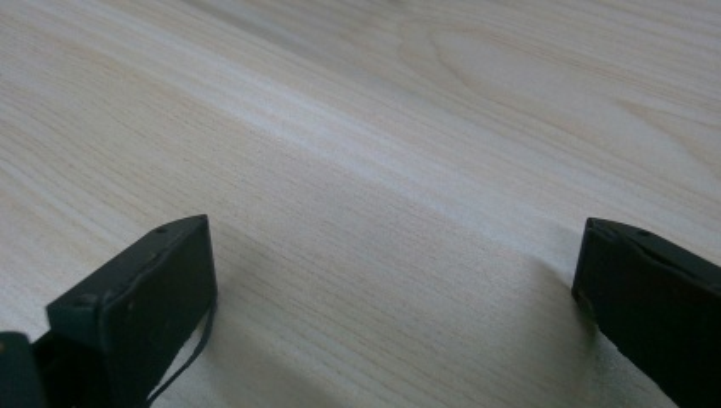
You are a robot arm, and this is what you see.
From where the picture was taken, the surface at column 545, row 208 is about 0.109 m away.
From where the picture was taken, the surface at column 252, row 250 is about 0.103 m away.
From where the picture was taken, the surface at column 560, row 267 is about 0.100 m away.
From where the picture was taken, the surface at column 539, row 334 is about 0.093 m away.
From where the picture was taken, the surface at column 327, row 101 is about 0.128 m away.
